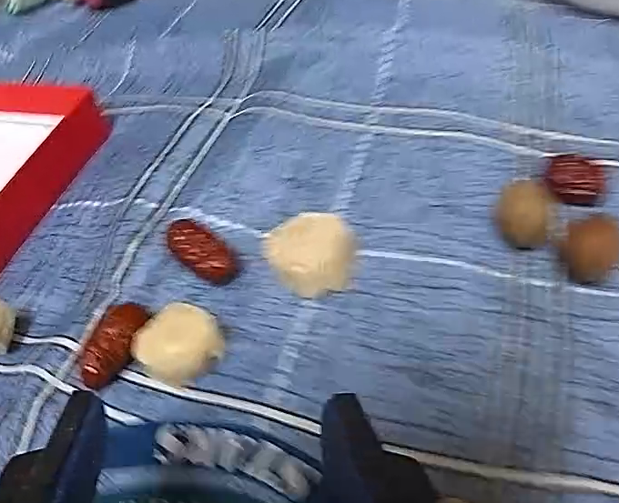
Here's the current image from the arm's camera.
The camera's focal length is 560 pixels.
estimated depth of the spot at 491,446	15cm
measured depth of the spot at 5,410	17cm
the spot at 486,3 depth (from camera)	32cm
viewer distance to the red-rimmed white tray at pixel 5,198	21cm
